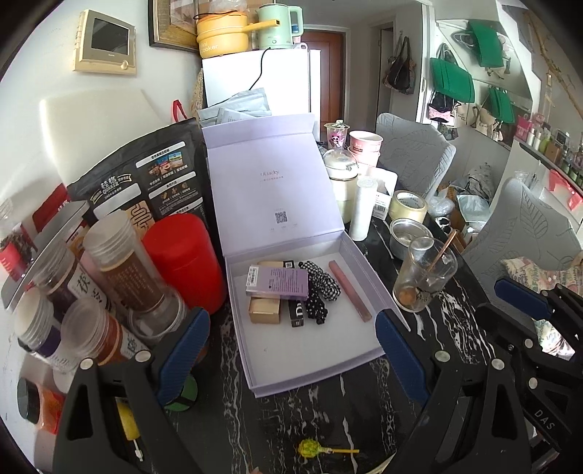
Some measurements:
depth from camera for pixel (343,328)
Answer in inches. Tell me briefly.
The camera is separated from pixel (343,328) by 12.7 in.
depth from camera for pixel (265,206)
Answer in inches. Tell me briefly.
The camera is separated from pixel (265,206) by 15.3 in.
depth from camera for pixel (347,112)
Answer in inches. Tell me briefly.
The camera is separated from pixel (347,112) by 124.1 in.
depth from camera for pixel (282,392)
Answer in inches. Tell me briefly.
The camera is separated from pixel (282,392) by 10.2 in.
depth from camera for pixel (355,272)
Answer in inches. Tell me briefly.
The camera is separated from pixel (355,272) by 15.3 in.
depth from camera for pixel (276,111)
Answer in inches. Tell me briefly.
The camera is separated from pixel (276,111) by 33.6 in.
